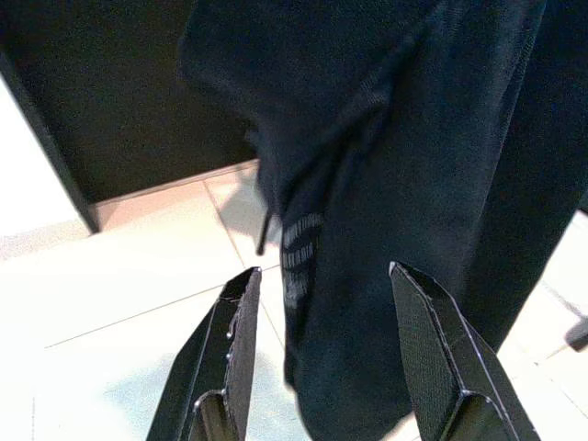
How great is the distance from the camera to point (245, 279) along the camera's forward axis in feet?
0.34

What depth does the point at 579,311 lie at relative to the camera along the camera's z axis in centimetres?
97.8

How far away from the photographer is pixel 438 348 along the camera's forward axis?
0.08 meters

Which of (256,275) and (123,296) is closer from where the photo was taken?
(256,275)

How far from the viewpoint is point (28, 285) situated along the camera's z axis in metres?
0.88

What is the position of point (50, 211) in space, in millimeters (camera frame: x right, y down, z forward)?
(-616, -9, 913)

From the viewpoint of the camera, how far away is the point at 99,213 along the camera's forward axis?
1045 millimetres

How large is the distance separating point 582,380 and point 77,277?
1234 mm

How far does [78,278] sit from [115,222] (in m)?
0.19

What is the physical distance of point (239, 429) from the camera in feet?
0.25

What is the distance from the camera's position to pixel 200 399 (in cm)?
6.6

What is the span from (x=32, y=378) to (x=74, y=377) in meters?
0.08

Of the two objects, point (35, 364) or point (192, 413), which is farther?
point (35, 364)

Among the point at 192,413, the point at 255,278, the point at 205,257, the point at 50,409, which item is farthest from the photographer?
the point at 205,257

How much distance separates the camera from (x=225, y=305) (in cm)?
8.7

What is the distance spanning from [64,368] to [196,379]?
889 millimetres

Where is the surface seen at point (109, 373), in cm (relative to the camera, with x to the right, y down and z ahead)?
(-39.4, 33.4, 76.9)
